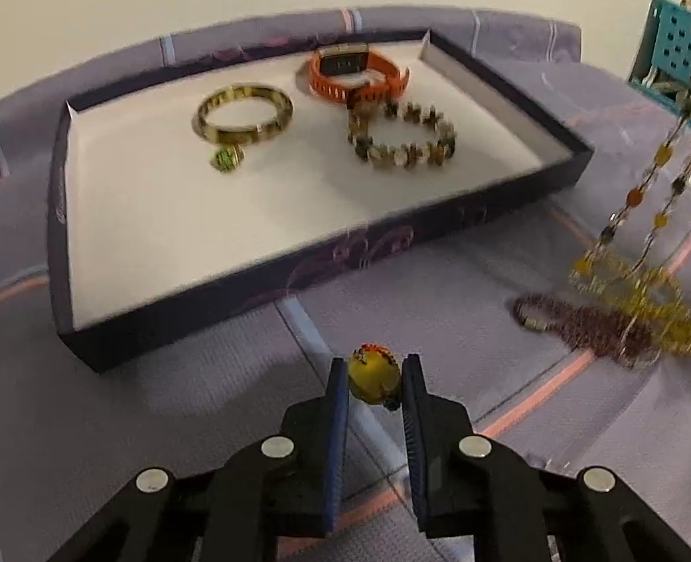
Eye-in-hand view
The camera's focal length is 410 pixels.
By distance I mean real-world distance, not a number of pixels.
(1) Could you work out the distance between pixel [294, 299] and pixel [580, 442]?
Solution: Approx. 132 millimeters
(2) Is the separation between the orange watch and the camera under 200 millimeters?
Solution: No
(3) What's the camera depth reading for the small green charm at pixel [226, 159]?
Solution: Approx. 209 millimeters
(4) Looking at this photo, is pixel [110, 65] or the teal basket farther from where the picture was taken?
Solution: The teal basket
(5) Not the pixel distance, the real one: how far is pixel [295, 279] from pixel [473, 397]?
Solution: Approx. 84 millimeters
